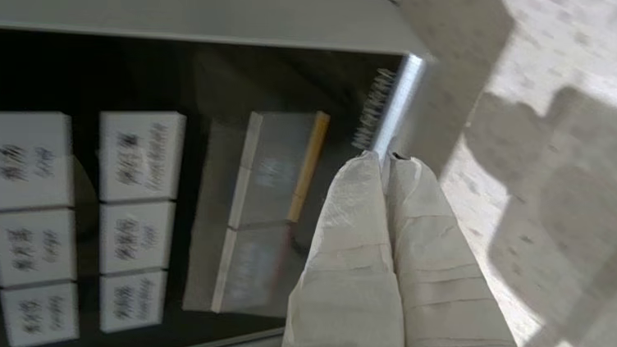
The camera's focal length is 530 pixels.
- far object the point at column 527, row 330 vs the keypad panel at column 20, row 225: the point at column 527, row 330
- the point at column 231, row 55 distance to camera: 9.8 cm
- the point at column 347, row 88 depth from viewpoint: 11.2 cm
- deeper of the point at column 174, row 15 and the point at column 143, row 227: the point at column 143, row 227
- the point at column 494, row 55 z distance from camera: 13.1 cm
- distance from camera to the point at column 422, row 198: 10.1 cm
